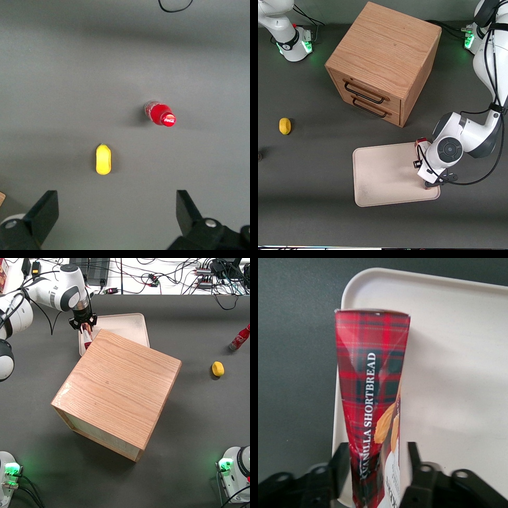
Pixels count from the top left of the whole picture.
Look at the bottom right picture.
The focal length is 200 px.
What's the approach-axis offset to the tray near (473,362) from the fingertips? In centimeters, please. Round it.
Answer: Depth-wise, along the approach, the tray near (473,362) lies in front of the fingers by 7 centimeters.
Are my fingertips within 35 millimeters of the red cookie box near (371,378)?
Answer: No
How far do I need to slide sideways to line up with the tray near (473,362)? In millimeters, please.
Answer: Measured sideways from the fingers, the position of the tray near (473,362) is 103 millimeters to the right.
